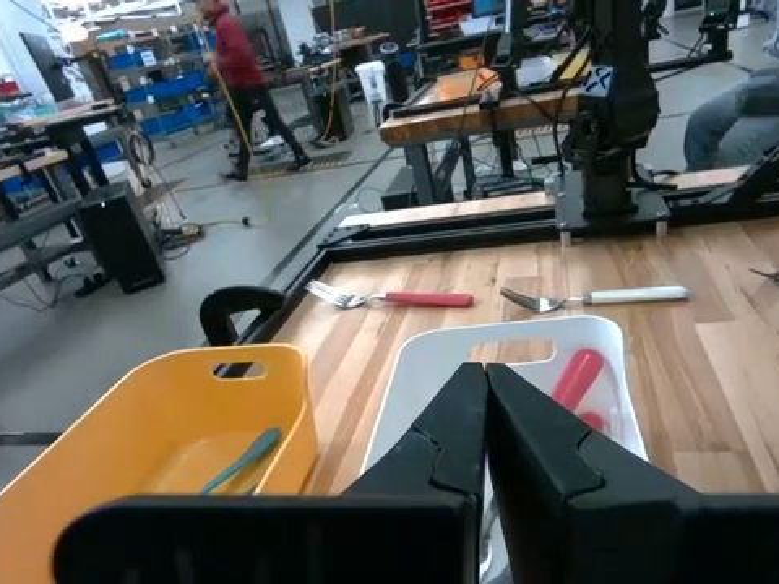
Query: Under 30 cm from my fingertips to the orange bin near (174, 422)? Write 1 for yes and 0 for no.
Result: 0
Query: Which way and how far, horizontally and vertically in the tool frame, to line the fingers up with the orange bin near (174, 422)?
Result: 21.6 cm to the left, 17.3 cm down
